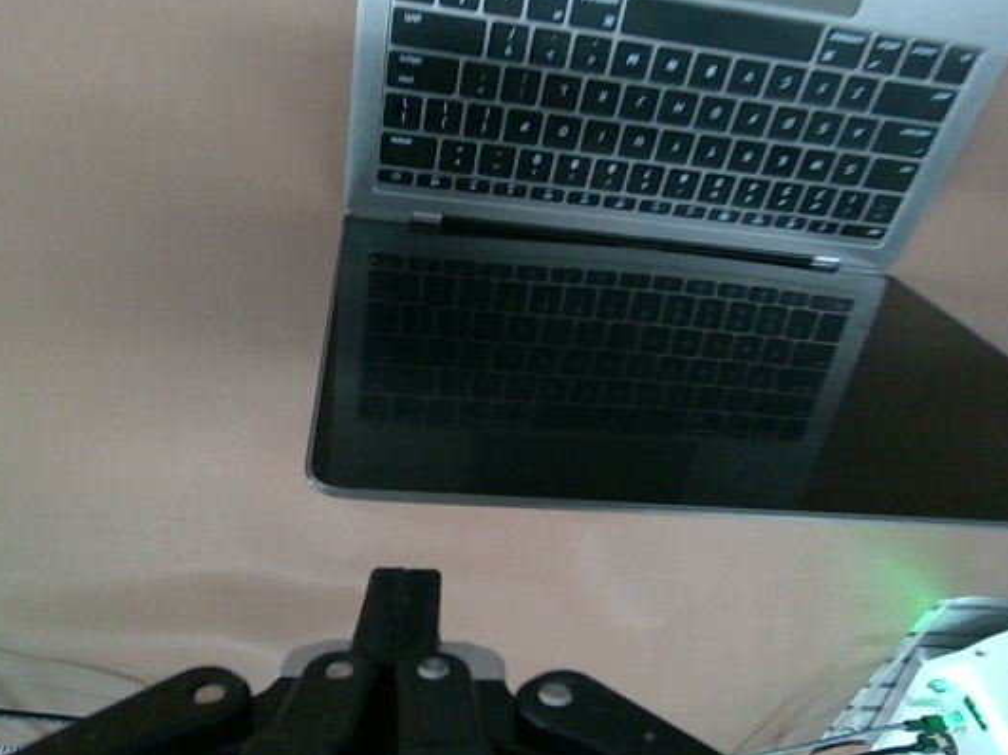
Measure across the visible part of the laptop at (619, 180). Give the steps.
Physical size ≈ 30.2 cm
Endpoints: (348, 170), (934, 193)
Size in pixels = √((934 − 348)² + (193 − 170)²) = 586 px
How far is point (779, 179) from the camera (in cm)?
36.8
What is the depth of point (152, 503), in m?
0.470
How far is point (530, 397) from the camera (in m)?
0.260
